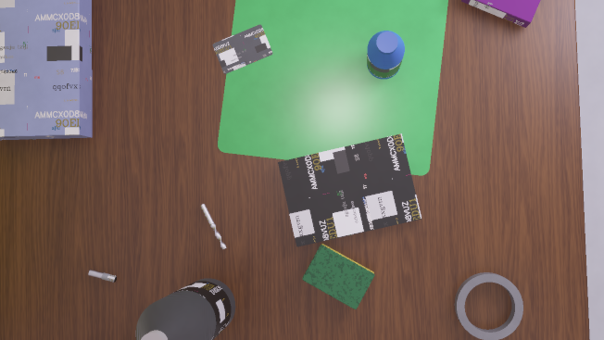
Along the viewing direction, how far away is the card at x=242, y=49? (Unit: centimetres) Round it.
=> 116 centimetres.
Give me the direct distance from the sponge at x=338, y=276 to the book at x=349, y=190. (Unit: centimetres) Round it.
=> 13 centimetres.
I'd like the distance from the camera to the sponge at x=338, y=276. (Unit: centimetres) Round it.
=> 111 centimetres.
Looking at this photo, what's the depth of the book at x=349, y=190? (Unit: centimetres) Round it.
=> 113 centimetres.
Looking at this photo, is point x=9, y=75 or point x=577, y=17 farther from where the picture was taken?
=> Point x=577, y=17.
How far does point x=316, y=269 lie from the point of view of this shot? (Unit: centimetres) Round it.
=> 111 centimetres.
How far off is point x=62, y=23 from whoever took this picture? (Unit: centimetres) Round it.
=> 114 centimetres.
